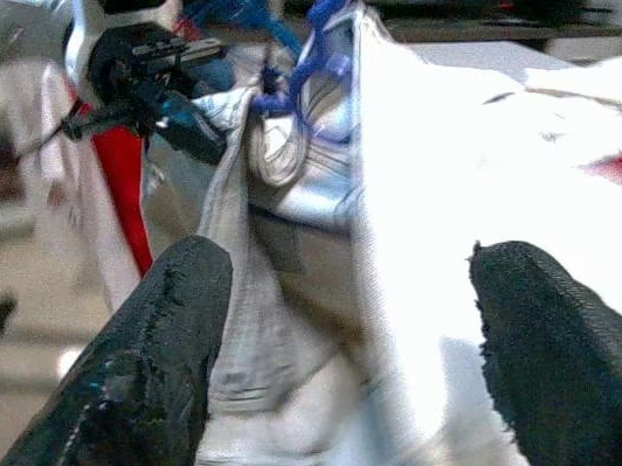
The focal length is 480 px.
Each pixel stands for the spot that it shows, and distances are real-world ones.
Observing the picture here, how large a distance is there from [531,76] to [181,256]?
635mm

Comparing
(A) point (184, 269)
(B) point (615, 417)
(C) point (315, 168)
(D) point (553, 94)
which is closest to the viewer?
(B) point (615, 417)

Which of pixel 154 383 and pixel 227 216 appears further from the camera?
pixel 227 216

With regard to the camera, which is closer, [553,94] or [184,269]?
[184,269]

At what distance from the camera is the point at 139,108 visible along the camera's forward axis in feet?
0.818

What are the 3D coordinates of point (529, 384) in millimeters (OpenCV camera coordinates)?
(35, 24, 75)

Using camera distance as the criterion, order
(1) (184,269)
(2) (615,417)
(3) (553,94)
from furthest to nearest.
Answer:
(3) (553,94), (1) (184,269), (2) (615,417)

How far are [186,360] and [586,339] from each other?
5.7 cm

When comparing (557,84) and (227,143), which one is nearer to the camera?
(227,143)

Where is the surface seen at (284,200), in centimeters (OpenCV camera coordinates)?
(-1.2, -1.5, 22.1)

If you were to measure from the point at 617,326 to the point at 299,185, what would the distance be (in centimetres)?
16.2

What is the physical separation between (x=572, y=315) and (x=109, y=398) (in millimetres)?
64

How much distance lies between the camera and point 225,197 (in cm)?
22.7

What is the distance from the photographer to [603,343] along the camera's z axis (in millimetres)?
62

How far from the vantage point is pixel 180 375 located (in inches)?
2.72

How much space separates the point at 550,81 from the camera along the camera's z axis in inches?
23.17

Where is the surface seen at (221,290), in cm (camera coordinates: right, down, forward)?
(-1.7, 1.1, 9.1)

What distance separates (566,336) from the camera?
6.6 cm

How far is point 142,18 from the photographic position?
0.899ft

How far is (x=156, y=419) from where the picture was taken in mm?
63

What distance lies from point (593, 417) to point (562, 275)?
0.024m

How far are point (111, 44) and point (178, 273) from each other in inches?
9.09

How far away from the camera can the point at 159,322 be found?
69 mm
